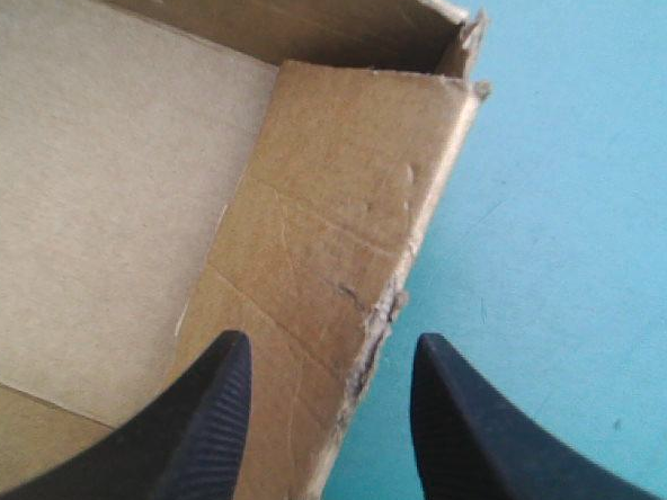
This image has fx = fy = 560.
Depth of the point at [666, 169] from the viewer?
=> 242 millimetres
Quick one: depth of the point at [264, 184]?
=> 214 millimetres
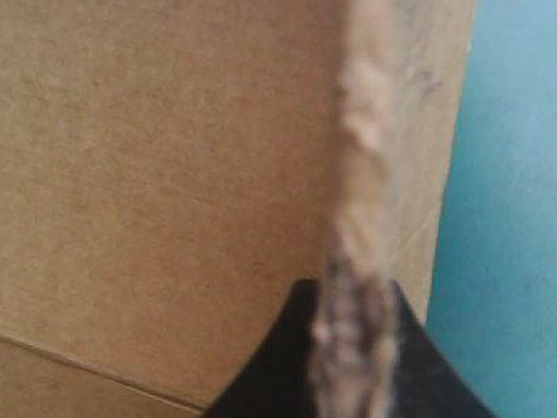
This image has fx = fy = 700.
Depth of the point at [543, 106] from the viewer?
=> 303 millimetres
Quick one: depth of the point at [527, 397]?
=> 297 millimetres
